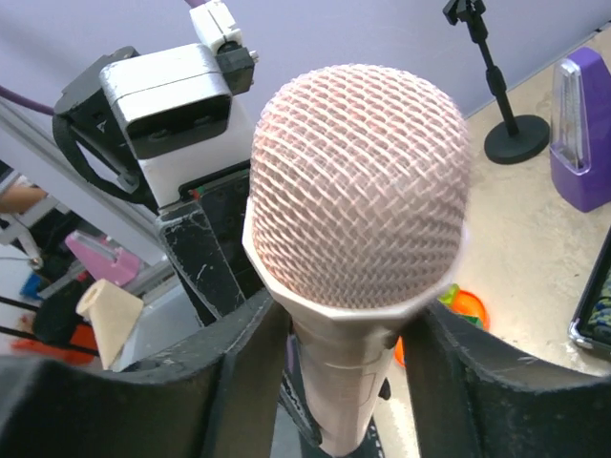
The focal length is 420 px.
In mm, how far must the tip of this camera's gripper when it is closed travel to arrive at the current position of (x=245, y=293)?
68

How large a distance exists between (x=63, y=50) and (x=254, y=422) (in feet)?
2.541

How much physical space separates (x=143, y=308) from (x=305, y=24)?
2.523ft

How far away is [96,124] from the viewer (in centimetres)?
22.3

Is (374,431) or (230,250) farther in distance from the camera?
(374,431)

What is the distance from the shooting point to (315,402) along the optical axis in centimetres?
16.0

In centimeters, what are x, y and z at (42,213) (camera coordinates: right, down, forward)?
(-73.3, -4.4, 122.8)

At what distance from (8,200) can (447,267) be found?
1376 mm

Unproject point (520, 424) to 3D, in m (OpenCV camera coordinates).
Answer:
(0.027, 0.025, 0.049)

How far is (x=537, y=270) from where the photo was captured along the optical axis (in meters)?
0.520

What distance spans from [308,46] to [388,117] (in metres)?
0.730

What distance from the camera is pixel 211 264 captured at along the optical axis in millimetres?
189

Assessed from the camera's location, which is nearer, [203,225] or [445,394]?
[445,394]

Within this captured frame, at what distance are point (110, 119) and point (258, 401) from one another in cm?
18.1

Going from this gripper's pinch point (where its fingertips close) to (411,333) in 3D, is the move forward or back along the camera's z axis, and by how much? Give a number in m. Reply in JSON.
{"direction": "back", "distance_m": 0.035}

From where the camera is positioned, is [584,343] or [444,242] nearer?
[444,242]

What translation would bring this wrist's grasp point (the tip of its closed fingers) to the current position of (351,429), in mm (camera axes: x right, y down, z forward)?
(7, 56, 23)

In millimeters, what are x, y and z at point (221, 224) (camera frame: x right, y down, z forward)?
(-39, -2, 200)

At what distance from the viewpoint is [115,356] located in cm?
99.7

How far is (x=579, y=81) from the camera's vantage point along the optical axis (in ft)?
1.434

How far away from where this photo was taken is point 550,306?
1.578ft

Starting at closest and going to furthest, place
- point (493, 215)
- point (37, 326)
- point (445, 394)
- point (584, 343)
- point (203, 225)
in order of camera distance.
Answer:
point (445, 394) < point (203, 225) < point (584, 343) < point (493, 215) < point (37, 326)

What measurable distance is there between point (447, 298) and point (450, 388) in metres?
0.504

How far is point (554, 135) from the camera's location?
535 millimetres

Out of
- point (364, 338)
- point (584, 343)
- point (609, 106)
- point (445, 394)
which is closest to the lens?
point (445, 394)

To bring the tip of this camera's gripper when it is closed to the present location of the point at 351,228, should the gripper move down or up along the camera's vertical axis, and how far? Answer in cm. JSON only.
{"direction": "up", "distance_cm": 2.8}

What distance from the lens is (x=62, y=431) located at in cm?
3.7
